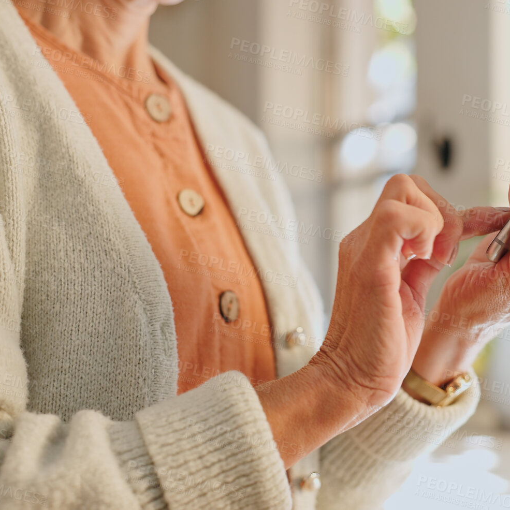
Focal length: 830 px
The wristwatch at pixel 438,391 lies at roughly 22.9in from the camera.
